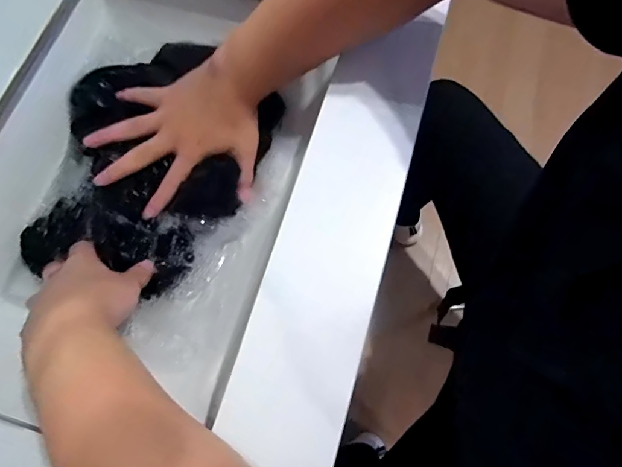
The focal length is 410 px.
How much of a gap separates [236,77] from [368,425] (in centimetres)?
95.0

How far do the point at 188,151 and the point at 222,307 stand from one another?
0.551 ft

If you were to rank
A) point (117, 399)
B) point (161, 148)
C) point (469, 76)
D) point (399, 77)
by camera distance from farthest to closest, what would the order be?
point (469, 76)
point (161, 148)
point (399, 77)
point (117, 399)

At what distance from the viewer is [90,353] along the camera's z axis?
29.0cm

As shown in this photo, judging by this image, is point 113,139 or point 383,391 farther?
point 383,391

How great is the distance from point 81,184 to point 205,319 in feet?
0.722

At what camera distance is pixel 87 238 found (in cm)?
45.8

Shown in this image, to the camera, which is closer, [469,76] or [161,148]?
[161,148]

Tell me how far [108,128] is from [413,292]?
0.843 m

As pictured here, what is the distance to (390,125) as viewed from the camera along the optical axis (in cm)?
37.3

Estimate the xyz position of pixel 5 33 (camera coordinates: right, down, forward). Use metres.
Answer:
(-0.326, -0.214, 0.448)

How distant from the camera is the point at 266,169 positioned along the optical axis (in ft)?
1.506

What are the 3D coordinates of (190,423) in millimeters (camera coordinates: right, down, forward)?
(-81, 129, 282)

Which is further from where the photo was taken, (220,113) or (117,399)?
(220,113)

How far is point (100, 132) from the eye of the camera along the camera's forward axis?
0.454m

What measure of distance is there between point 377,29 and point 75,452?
1.280ft

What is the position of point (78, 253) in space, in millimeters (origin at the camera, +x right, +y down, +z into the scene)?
(-225, 19, 406)

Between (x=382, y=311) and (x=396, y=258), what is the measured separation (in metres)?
0.146

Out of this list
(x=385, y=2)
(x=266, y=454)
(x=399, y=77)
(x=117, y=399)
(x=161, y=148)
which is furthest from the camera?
(x=161, y=148)

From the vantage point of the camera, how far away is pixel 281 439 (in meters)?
0.304

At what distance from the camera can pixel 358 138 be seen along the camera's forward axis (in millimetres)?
371

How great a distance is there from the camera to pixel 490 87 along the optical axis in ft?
3.285

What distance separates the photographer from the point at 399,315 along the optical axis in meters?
1.085
